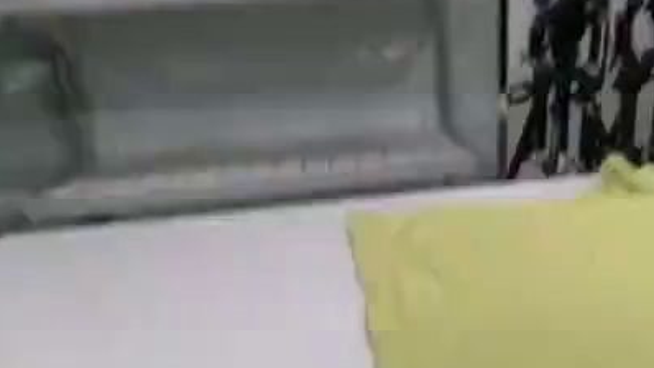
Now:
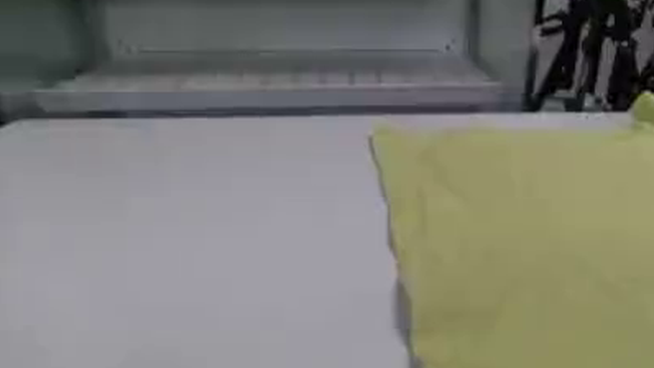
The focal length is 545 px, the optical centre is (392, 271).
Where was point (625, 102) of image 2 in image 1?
[596, 162]
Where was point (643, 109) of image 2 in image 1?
[610, 172]
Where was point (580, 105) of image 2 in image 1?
[554, 166]
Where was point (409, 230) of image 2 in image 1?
[385, 318]
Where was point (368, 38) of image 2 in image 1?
[346, 121]
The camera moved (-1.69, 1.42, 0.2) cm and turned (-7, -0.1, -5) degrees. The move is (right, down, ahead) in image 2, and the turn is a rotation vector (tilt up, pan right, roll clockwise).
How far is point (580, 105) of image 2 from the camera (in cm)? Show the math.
Same point in image 1: (554, 166)
Lens distortion: small
With the camera's turn undone = (554, 166) rotated by (7, 0.1, 5) degrees = (572, 110)
Parallax in x = 572 − 580 = -8 px, too small to triangulate
Depth ≈ 121.1 cm
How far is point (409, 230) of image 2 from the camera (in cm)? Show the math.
Same point in image 1: (385, 318)
Lens distortion: small
With the camera's turn undone = (385, 318) rotated by (7, 0.1, 5) degrees = (385, 251)
Parallax in x = 385 − 409 = -24 px
Pixels from centre = 385 − 392 = -7 px
Depth = (focal length × move right − pixels from centre × move ahead) / parallax = (545 × (-1.69) − (-7) × 0.2) / (-24) = (-921.05 − (-1.4)) / (-24) = -919.65 / (-24) = 38.3 cm
